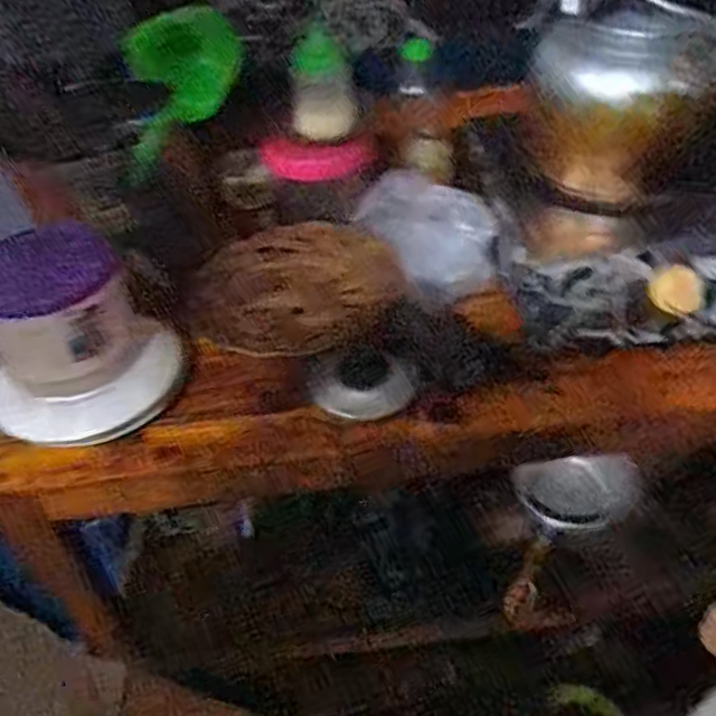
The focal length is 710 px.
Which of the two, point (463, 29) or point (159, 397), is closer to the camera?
point (159, 397)

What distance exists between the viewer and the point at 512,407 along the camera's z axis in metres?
0.767

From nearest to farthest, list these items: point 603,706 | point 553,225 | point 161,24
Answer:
point 161,24
point 553,225
point 603,706

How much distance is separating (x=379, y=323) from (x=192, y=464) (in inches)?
10.70

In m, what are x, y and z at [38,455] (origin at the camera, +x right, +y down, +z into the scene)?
(-0.332, 0.102, 0.739)

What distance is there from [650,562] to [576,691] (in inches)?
8.89

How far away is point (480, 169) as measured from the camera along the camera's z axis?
2.892ft

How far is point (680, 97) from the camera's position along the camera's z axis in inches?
28.30

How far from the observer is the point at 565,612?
106.2 cm

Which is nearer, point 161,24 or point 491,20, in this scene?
point 161,24

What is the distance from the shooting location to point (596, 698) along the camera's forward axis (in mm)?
1054

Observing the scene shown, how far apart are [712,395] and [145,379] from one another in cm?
59.8

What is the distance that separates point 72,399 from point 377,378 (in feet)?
1.053

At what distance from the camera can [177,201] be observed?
3.145 ft

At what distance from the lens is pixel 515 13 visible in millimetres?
1067

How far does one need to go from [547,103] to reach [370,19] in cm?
32.0

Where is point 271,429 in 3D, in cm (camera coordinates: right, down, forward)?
(-9.3, 7.6, 76.5)

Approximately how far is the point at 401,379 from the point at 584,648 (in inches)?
22.70

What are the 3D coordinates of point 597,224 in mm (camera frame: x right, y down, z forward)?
(273, -152, 809)

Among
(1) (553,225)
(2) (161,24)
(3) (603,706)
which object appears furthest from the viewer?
(3) (603,706)

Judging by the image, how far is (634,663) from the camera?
1045 mm

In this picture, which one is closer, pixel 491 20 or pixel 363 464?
pixel 363 464

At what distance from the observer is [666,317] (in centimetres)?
75.2
